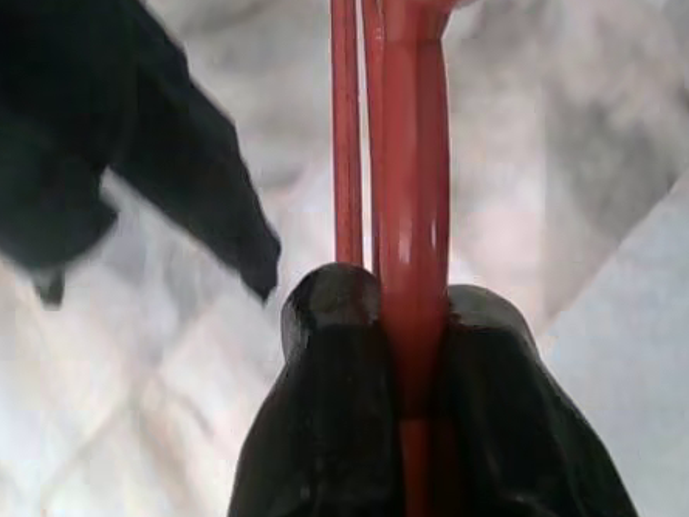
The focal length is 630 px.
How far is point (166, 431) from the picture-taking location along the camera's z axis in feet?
2.276

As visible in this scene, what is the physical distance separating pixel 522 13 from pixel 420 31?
69.5cm

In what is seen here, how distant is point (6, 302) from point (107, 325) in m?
0.141

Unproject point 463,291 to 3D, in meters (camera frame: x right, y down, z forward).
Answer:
(0.016, 0.004, 0.084)

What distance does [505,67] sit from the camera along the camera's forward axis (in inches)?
26.85

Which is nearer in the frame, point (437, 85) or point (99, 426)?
point (437, 85)

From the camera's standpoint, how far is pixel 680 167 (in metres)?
0.632

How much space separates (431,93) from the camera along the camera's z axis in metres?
0.072

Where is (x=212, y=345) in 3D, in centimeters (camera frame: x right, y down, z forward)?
(-14.5, 9.7, 69.5)

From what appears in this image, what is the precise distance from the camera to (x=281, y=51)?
29.83 inches

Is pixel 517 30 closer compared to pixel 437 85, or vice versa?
pixel 437 85

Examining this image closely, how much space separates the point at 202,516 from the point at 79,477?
0.496 feet

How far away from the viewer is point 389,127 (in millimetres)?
73

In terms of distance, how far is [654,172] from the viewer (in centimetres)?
63.6

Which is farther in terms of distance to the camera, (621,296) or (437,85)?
(621,296)

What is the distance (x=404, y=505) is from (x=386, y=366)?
0.59 inches

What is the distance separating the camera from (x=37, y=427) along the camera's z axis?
726 mm
